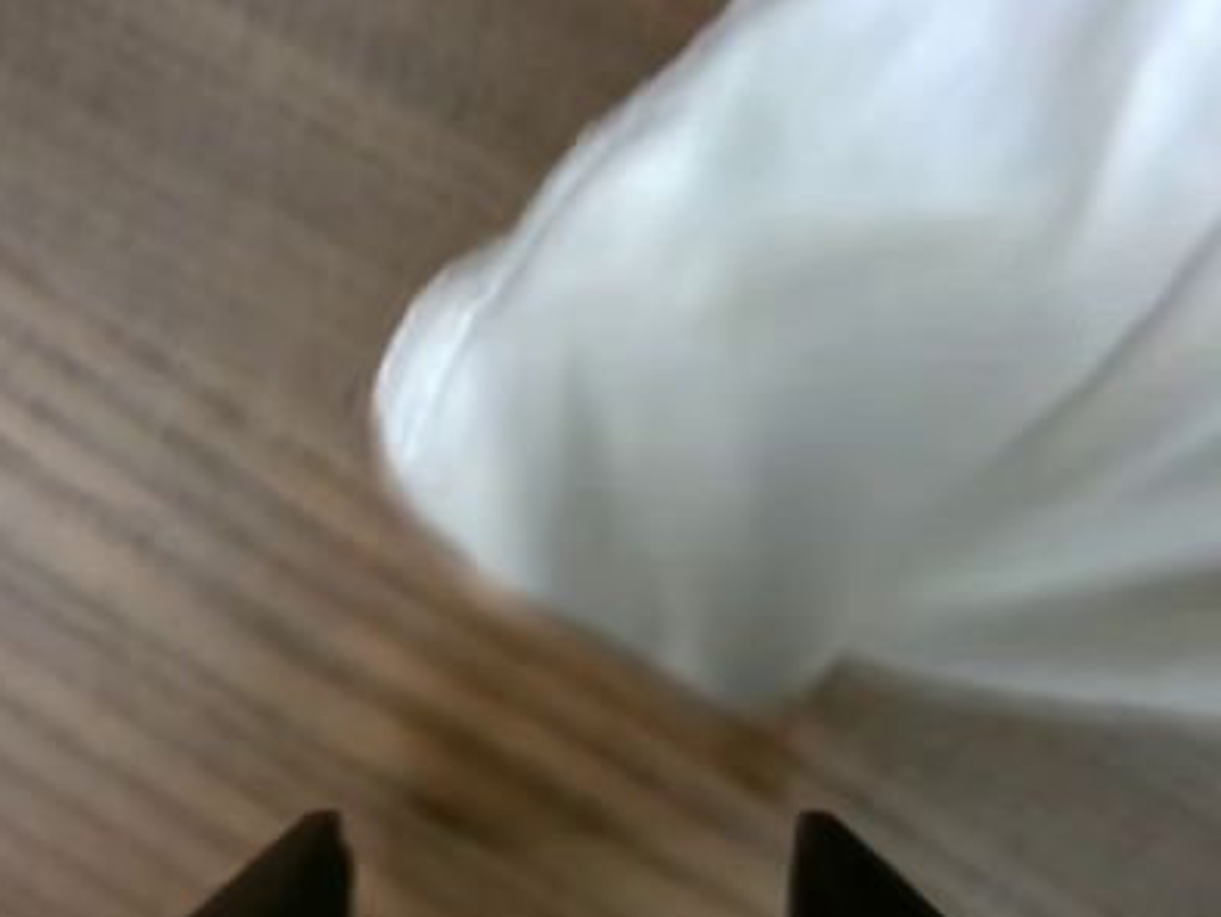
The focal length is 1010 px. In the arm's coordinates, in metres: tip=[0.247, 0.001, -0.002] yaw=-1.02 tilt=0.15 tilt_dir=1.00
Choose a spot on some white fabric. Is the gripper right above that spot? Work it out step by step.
White fabric: pixel (993, 364)
Spot straight below the gripper: (576, 793)
Error right in the picture ~ 0.036 m
Error up in the picture ~ 0.047 m
Picture right, in the arm's axes = (cos(yaw), sin(yaw)) = (cos(-1.02), sin(-1.02)) = (0.523, -0.852)
Picture up, in the arm's axes = (-sin(yaw), cos(yaw)) = (0.852, 0.523)
Move = error right * picture right + error up * picture up = 0.036 * (0.523, -0.852) + 0.047 * (0.852, 0.523) = (0.059, -0.006) m
Target = tip + move = (0.247, 0.001) + (0.059, -0.006) = (0.306, -0.005) m
Distance to move = sqrt(0.059**2 + (-0.006)**2) = 0.059 m
Lined up (within 0.02 m)? 0.059 >= 0.02, so no
